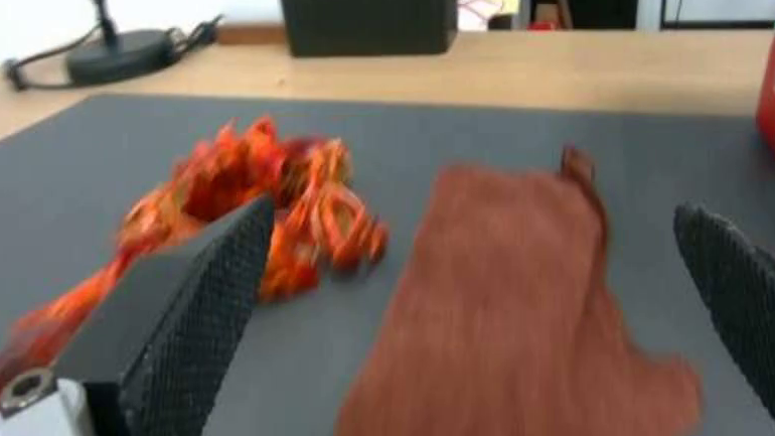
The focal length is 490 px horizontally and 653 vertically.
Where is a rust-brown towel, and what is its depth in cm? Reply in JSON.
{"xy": [515, 329], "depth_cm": 21.9}
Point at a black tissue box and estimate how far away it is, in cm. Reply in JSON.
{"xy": [366, 12], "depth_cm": 66.8}
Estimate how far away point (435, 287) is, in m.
0.270
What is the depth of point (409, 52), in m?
0.681
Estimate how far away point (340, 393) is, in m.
0.241
